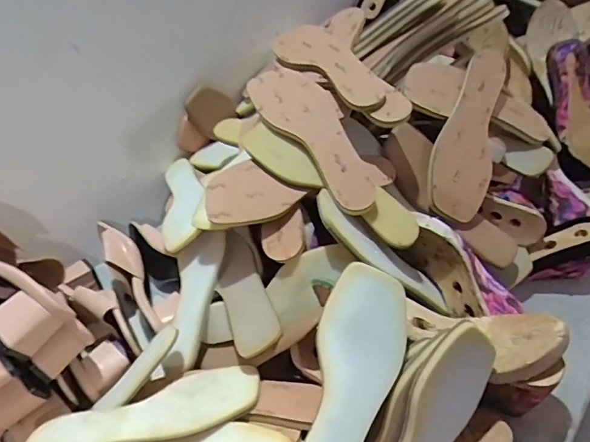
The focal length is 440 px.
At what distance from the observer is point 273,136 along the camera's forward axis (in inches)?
22.46

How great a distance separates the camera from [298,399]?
47.3cm

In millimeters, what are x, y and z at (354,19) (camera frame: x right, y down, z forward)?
(91, -308, 679)

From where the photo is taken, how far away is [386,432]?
43.5cm

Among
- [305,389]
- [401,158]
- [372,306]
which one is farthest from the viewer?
[401,158]

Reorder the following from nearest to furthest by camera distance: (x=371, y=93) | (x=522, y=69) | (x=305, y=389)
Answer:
(x=305, y=389) < (x=371, y=93) < (x=522, y=69)

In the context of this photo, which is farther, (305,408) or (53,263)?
(53,263)

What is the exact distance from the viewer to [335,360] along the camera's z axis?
42.6 centimetres

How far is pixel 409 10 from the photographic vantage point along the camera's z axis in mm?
678

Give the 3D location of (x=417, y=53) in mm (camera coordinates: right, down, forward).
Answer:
(194, -267, 707)

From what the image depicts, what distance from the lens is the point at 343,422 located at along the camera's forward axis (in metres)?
0.417

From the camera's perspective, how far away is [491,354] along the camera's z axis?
1.436 feet

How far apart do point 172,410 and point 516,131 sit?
1.905 ft

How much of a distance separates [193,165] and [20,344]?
1.325 feet

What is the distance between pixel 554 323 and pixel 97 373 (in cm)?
52.5

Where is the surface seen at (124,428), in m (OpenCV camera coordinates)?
(-0.173, 0.212, 0.453)

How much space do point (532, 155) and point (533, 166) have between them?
0.055 feet

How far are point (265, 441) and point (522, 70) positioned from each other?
809 mm

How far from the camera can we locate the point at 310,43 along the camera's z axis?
63.4 centimetres

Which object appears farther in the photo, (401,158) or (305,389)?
(401,158)

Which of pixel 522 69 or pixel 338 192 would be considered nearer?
pixel 338 192

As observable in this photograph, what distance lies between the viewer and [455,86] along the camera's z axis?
0.614m

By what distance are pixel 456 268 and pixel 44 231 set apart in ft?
1.948
